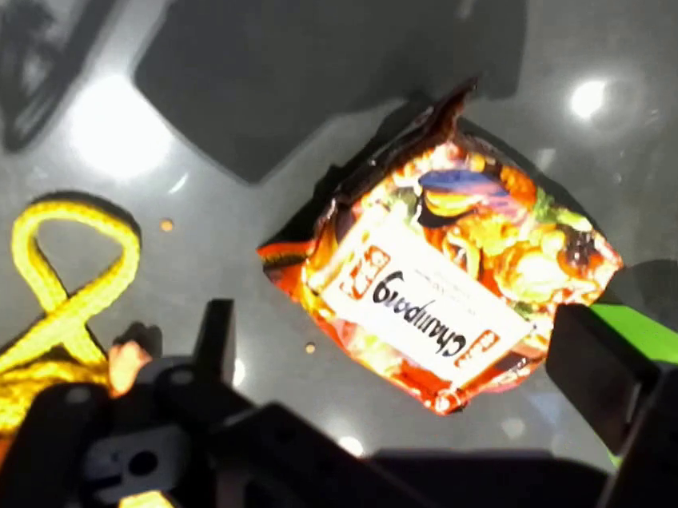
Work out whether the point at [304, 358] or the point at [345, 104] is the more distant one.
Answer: the point at [304, 358]
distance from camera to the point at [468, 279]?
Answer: 308 millimeters
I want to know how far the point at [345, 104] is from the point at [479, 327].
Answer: 139 millimeters
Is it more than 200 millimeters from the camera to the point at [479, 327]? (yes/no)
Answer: yes
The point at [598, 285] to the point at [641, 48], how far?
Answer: 125 millimeters
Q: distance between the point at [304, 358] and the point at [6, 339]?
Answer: 166 millimeters
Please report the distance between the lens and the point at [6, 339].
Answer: 300 millimeters
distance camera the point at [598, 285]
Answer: 328 millimeters
